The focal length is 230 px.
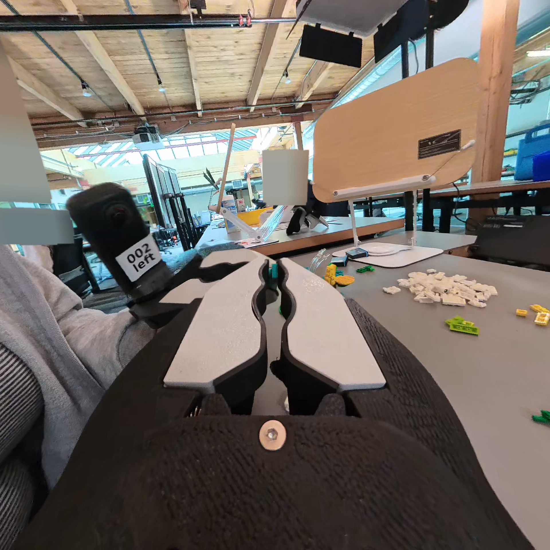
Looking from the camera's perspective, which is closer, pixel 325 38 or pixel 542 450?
pixel 542 450

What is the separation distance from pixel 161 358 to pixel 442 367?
0.793 ft

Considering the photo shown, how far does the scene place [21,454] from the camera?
0.213 meters

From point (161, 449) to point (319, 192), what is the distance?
2.105ft

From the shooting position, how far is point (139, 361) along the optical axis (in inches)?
2.76

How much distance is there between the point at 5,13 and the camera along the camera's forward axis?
8.521 ft

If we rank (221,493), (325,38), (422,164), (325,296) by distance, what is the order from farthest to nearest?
(325,38), (422,164), (325,296), (221,493)

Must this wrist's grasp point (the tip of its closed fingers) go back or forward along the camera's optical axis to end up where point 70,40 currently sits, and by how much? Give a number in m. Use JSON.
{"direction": "forward", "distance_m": 3.002}

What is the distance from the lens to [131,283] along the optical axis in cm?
21.5

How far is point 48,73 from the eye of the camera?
143.15 inches

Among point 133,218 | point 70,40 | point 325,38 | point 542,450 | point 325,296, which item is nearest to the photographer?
point 325,296

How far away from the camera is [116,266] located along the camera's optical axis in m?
0.199

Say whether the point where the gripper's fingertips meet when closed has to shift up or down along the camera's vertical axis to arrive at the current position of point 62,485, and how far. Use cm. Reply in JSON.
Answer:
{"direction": "down", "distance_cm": 5.0}

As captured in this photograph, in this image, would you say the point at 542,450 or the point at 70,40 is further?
the point at 70,40

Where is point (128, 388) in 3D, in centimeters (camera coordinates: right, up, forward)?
(-4.0, -3.1, 6.3)

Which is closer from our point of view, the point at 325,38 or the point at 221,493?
the point at 221,493

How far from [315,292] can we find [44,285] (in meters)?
0.351

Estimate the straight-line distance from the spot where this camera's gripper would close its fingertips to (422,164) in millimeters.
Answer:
507

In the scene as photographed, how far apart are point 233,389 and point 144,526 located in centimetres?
3.2

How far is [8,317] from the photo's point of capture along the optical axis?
0.701 feet

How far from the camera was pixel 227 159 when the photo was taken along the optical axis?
23.08 inches

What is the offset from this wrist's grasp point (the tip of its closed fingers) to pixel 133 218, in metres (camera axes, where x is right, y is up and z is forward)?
(-0.123, 0.041, 0.057)

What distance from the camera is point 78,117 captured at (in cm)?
462.1

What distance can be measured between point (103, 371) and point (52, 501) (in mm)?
273

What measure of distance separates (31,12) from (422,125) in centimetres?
468.9

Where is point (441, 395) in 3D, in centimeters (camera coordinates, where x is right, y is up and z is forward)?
(4.4, -3.2, 6.1)

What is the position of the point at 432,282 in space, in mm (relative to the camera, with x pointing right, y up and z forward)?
(248, -12, 364)
